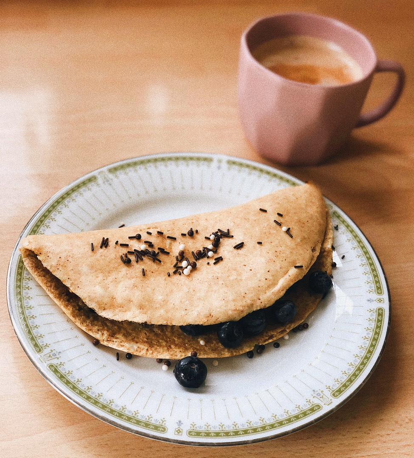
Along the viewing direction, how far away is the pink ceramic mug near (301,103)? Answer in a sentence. The depth at the pink ceramic mug near (301,103) is 0.418 metres.
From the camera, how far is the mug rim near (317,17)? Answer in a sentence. The distance from the camera to the mug rim near (317,17) comes out to 0.455 metres.
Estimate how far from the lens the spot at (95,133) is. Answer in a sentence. The depth at the spot at (95,133) is 0.472 metres.
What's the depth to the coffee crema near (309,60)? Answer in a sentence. The estimated depth of the coffee crema near (309,60) from the camera is 0.457 metres.
